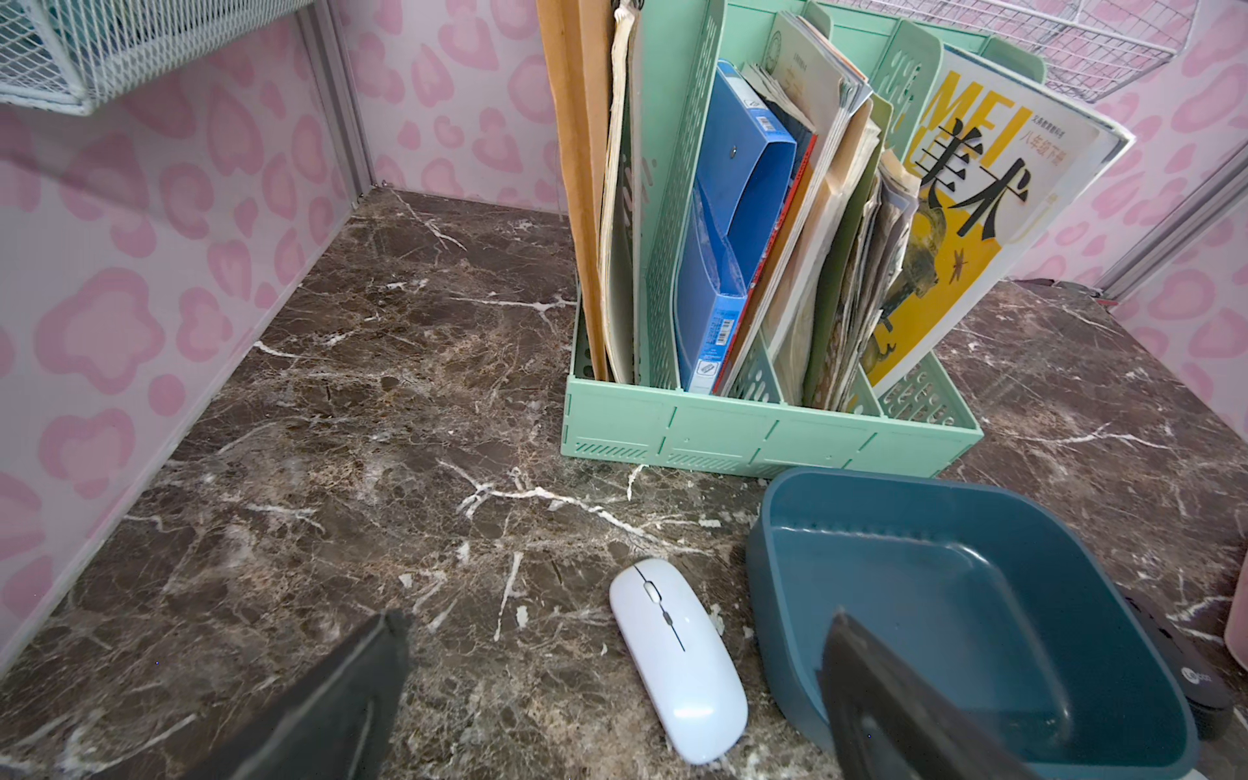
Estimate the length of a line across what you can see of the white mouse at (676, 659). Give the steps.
Physical span ≈ 5.5 cm
Edges: (641, 676), (721, 640)
Span in pixels = √((721 − 641)² + (676 − 640)²) = 88 px
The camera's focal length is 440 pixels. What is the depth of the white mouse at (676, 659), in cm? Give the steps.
Depth = focal length × physical span / span in pixels = 440 × 5.5 / 88 = 27.5 cm
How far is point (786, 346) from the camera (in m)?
0.369
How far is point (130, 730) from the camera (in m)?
0.234
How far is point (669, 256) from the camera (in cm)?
41.0
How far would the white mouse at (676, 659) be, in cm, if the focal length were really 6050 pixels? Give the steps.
Depth = focal length × physical span / span in pixels = 6050 × 5.5 / 88 = 378.1 cm
